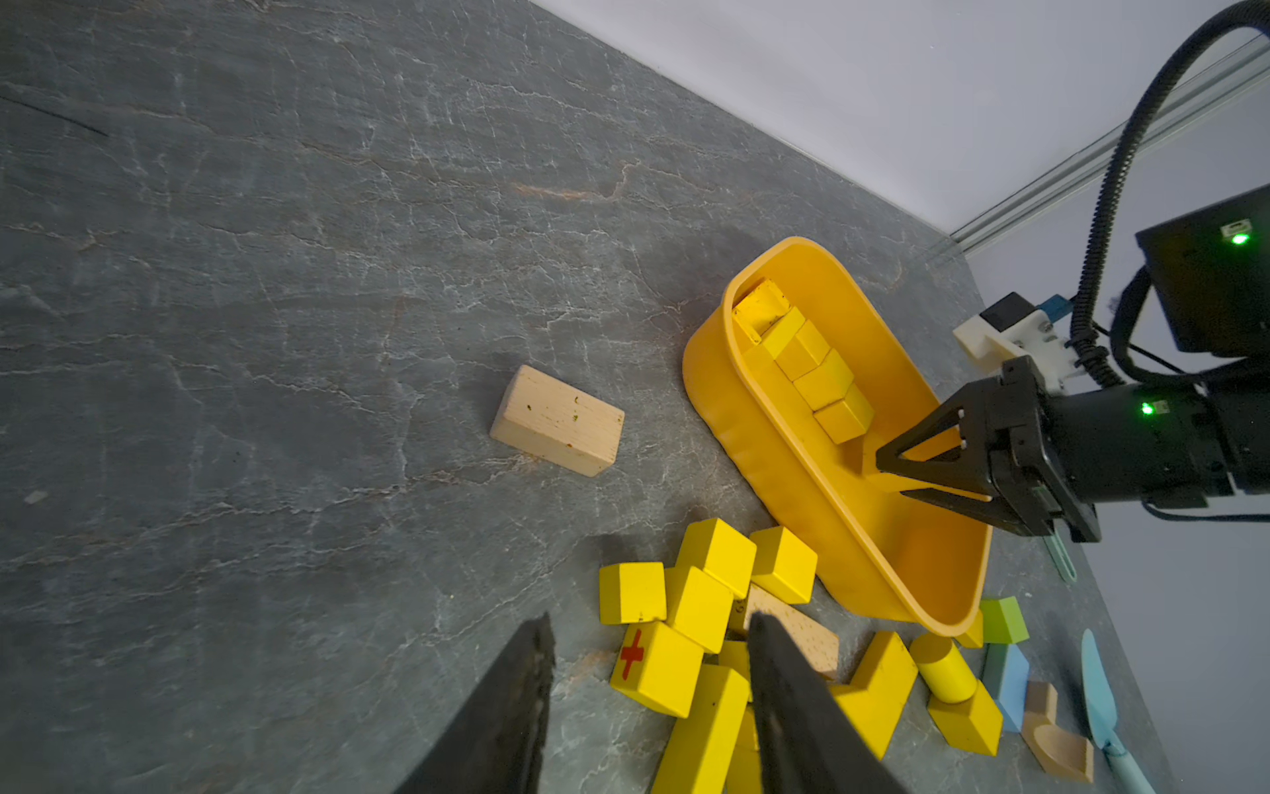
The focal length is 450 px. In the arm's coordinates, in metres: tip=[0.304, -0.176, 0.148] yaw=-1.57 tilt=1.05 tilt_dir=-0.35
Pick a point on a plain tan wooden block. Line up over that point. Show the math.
Plain tan wooden block: at (558, 420)
Spot straight below the gripper: (485, 642)
Gap right in the picture ≈ 0.013 m
Gap up in the picture ≈ 0.091 m
Picture right, in the arm's axes = (cos(yaw), sin(yaw)) = (cos(-1.57), sin(-1.57)) = (0.001, -1.000)
Picture up, in the arm's axes = (-sin(yaw), cos(yaw)) = (1.000, 0.001)
Move = gap right × picture right + gap up × picture up = 0.013 × (0.001, -1.000) + 0.091 × (1.000, 0.001) = (0.091, -0.013) m
Target = tip + move = (0.304, -0.176) + (0.091, -0.013) = (0.395, -0.189) m
Distance to move = √(0.091² + (-0.013)²) = 0.092 m
Already lined up (within 0.02 m)? 0.092 ≥ 0.02, so no
